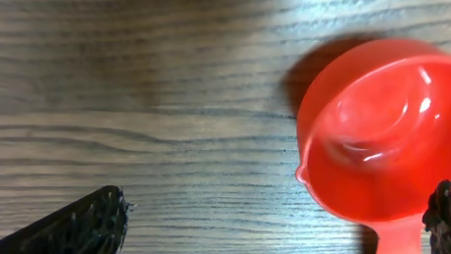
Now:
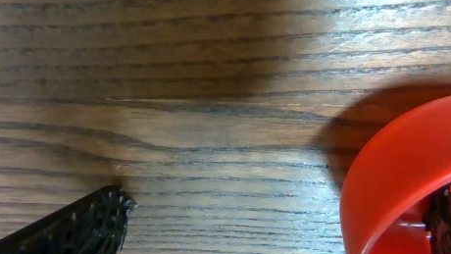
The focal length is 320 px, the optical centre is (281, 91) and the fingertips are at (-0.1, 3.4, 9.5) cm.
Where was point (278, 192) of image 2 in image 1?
[250, 171]
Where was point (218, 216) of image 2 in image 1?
[206, 191]
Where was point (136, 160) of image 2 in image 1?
[146, 151]
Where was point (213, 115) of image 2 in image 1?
[201, 116]
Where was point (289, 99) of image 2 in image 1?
[255, 103]
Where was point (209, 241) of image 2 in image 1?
[200, 211]
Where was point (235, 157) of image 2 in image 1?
[218, 146]
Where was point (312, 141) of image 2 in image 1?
[273, 132]
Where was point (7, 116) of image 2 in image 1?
[52, 121]
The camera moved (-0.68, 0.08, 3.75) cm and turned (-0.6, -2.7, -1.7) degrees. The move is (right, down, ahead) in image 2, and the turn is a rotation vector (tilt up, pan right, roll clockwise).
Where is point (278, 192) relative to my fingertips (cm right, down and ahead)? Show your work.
Same point in image 1: (250, 171)
Lens distortion: small
Corrected for the turn = (250, 171) rotated by (0.6, 2.7, 1.7) degrees = (263, 166)
Shift in y = 166 − 192 = -26 px
Pixels from centre = 166 − 91 = 75 px
Depth = (focal length × move down − pixels from centre × move ahead) / shift = (320 × 0.08 − 75 × 3.75) / (-26) = (25.6 − 281.25) / (-26) = -255.65 / (-26) = 9.8 cm
Right of the camera = (x − centre x) × depth / focal length = (278 − 281) × 9.8 / 320 = -0.1 cm
Down from the camera = (y − centre y) × depth / focal length = (192 − 91) × 9.8 / 320 = 3.1 cm
From the fingertips = (right, down, depth) − fingertips = (-0.1, 3.1, 9.8) − (-0.1, 3.4, 9.5) = (0.0, -0.3, 0.3) cm
Between the fingers? yes
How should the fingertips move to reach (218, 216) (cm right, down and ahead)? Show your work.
Same point in image 1: (206, 191)
Lens distortion: small
Corrected for the turn = (206, 191) rotated by (0.6, 2.7, 1.7) degrees = (219, 184)
Shift in y = 184 − 216 = -32 px
Pixels from centre = 184 − 91 = 93 px
Depth = (focal length × move down − pixels from centre × move ahead) / shift = (320 × 0.08 − 93 × 3.75) / (-32) = (25.6 − 348.75) / (-32) = -323.15 / (-32) = 10.1 cm
Right of the camera = (x − centre x) × depth / focal length = (218 − 281) × 10.1 / 320 = -2.0 cm
Down from the camera = (y − centre y) × depth / focal length = (216 − 91) × 10.1 / 320 = 3.9 cm
From the fingertips = (right, down, depth) − fingertips = (-2.0, 3.9, 10.1) − (-0.1, 3.4, 9.5) = (-1.9, 0.5, 0.6) cm
Between the fingers? yes
